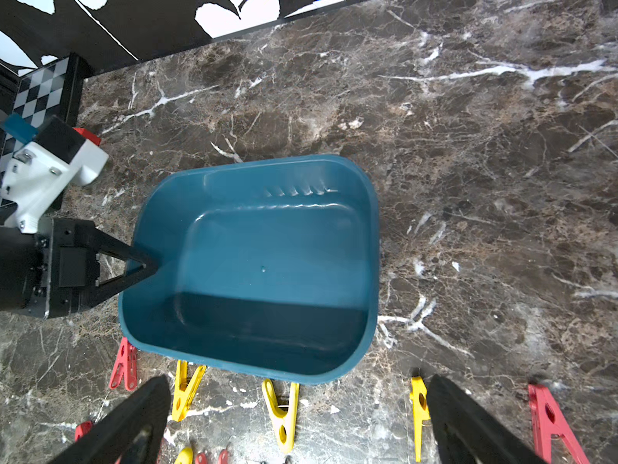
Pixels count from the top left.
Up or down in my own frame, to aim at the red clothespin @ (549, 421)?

down

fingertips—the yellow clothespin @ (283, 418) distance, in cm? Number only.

18.0

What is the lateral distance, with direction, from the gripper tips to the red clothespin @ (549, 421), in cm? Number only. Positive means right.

18.0

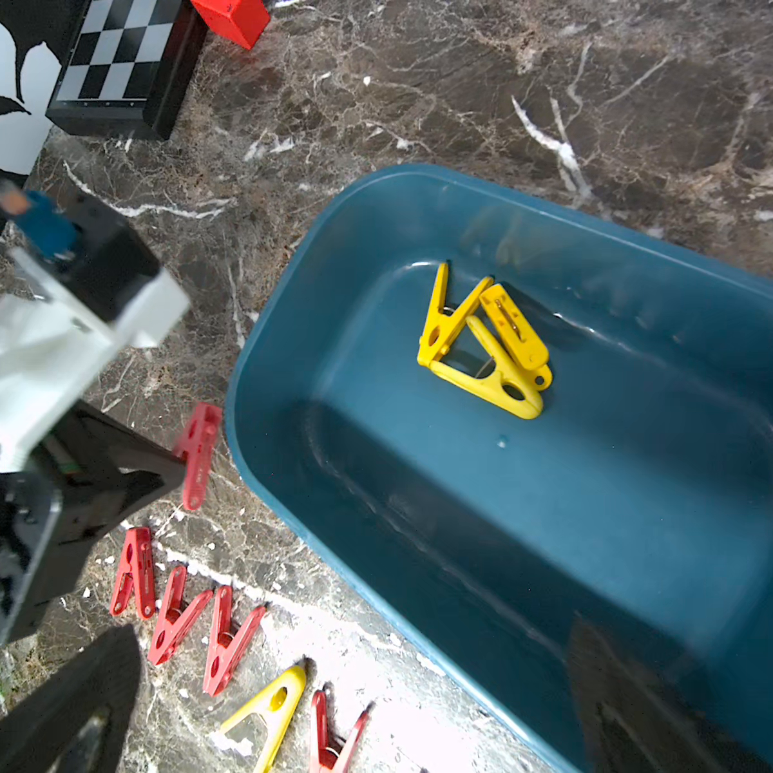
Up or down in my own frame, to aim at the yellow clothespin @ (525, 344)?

up

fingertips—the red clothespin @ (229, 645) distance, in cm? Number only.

19.6

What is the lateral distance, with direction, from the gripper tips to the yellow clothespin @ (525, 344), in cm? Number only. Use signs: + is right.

8.5

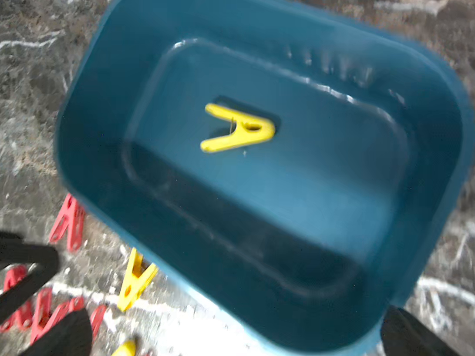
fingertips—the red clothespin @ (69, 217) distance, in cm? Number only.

23.2

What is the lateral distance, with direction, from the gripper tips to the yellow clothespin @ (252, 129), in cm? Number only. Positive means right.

1.4

